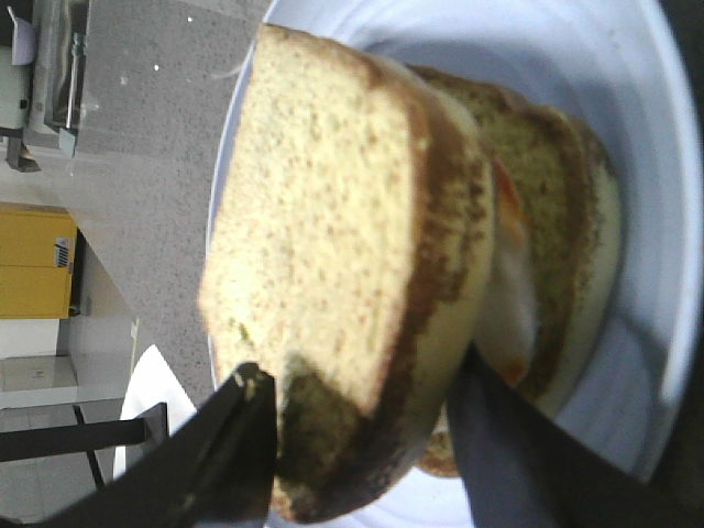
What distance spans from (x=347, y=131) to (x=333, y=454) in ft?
0.187

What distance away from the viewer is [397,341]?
0.083m

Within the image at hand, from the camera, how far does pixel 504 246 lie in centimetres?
10.8

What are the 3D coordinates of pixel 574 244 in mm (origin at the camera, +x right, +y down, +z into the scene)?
(48, -1, 116)

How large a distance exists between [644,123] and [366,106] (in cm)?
6.8

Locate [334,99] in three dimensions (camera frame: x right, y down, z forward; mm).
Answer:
(-3, -29, 102)

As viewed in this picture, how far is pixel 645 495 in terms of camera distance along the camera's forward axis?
0.217 feet

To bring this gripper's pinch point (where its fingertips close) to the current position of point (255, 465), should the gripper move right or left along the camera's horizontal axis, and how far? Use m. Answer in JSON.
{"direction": "left", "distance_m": 0.018}

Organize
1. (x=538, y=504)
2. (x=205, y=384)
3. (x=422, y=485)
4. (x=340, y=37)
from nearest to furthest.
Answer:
(x=538, y=504) < (x=422, y=485) < (x=340, y=37) < (x=205, y=384)

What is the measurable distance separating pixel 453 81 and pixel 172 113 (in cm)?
31.1

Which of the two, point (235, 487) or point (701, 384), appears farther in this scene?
point (701, 384)

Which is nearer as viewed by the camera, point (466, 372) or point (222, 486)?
point (222, 486)

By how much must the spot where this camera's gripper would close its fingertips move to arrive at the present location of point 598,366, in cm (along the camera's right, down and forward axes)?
(5.4, -0.6, 0.8)

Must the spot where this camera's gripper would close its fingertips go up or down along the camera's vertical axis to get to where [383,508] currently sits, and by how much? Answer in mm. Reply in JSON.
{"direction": "down", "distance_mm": 54}

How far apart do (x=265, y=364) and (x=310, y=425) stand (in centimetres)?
2.4

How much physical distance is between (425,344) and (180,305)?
12.19 inches

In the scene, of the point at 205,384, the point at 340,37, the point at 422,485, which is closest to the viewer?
the point at 422,485

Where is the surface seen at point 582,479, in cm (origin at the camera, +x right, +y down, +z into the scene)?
(3.0, 2.9, 7.0)

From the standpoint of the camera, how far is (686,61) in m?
0.115

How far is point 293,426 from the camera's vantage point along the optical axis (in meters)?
0.103

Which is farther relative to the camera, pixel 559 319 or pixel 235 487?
pixel 559 319

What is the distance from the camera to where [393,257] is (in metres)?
0.084

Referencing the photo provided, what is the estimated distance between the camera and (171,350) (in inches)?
14.98

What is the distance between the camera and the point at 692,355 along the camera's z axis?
101 mm

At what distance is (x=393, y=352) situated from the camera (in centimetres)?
8.4

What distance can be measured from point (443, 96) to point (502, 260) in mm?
34

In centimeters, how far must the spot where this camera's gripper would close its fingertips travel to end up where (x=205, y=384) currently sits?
23.6
